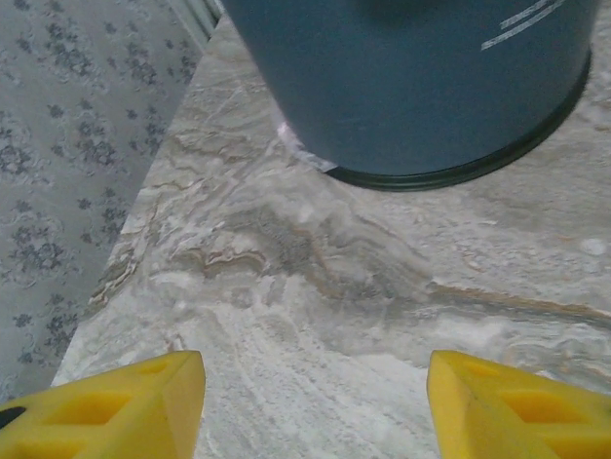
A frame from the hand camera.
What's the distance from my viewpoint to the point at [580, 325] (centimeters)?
18.9 cm

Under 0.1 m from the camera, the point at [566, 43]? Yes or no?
no

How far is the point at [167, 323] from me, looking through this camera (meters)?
0.283 m

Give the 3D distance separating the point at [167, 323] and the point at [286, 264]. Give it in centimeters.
10.1 cm

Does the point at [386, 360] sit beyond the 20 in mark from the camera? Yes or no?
no

